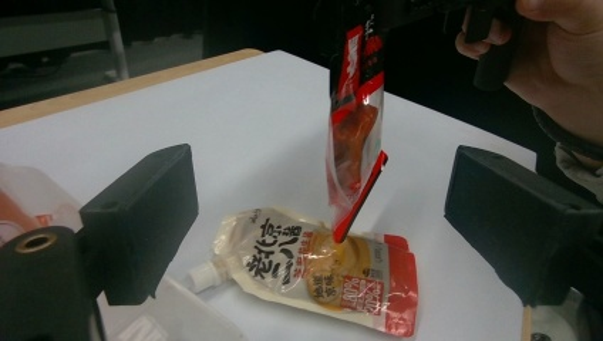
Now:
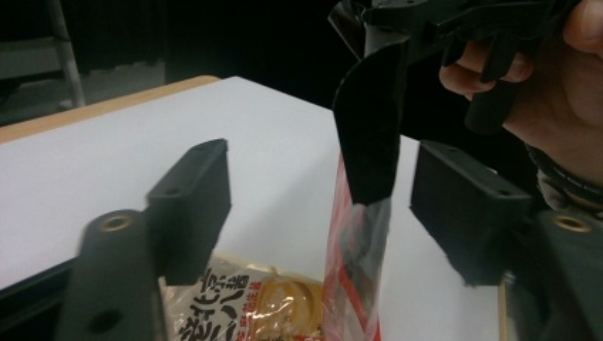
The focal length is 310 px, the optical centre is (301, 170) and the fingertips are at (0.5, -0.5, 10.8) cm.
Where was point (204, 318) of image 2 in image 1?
[265, 257]
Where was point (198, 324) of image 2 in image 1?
[261, 261]
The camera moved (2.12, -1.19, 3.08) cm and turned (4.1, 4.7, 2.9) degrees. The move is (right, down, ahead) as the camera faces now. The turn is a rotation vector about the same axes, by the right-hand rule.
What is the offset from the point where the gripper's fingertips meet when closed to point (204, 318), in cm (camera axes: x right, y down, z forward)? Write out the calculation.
Same point in image 1: (265, 257)
Lens distortion: small
With the camera's turn undone = (265, 257) rotated by (-4.1, -4.7, -2.9) degrees = (243, 285)
Shift in x = 243 - 204 = 39 px
Pixels from centre = 243 - 301 = -58 px
Depth = (focal length · move right - pixels from centre · move ahead) / shift = (310 · 2.12 - (-58) · 3.08) / 39 = (657.2 - (-178.64)) / 39 = 835.84 / 39 = 21.4 cm
Right of the camera = (x - centre x) · depth / focal length = (204 - 301) · 21.4 / 310 = -6.7 cm
Down from the camera = (y - centre y) · depth / focal length = (318 - 170) · 21.4 / 310 = 10.2 cm
From the fingertips = (right, down, depth) - fingertips = (-6.7, 10.2, 21.4) - (0.5, -0.5, 10.8) = (-7.2, 10.7, 10.6) cm
Would the fingertips close on that exact spot? no
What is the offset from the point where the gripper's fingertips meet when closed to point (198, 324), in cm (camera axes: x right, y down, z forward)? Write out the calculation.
Same point in image 1: (261, 261)
Lens distortion: small
With the camera's turn undone = (261, 261) rotated by (-4.1, -4.7, -2.9) degrees = (239, 290)
Shift in x = 239 - 198 = 41 px
Pixels from centre = 239 - 301 = -62 px
Depth = (focal length · move right - pixels from centre · move ahead) / shift = (310 · 2.12 - (-62) · 3.08) / 41 = (657.2 - (-190.96)) / 41 = 848.16 / 41 = 20.7 cm
Right of the camera ≈ -7.0 cm
Down from the camera ≈ 10.4 cm
From the fingertips = (right, down, depth) - fingertips = (-7.0, 10.4, 20.7) - (0.5, -0.5, 10.8) = (-7.5, 10.9, 9.9) cm
Would the fingertips close on that exact spot? no
